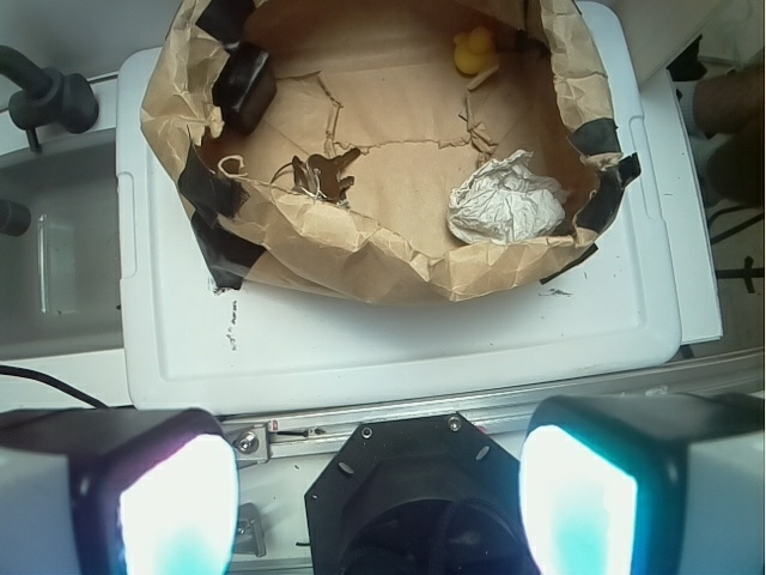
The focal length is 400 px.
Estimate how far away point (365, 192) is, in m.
0.298
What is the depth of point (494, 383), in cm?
28.7
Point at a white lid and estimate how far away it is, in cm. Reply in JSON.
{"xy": [395, 347], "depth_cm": 29.0}
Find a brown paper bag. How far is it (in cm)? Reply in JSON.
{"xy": [348, 246], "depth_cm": 18.3}
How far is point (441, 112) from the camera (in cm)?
30.1
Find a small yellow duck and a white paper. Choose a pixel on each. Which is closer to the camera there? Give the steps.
Small yellow duck: pixel (475, 50), depth ≈ 28.3 cm
White paper: pixel (505, 201), depth ≈ 25.0 cm
Compare the depths: 25.0 < 28.3
Answer: white paper
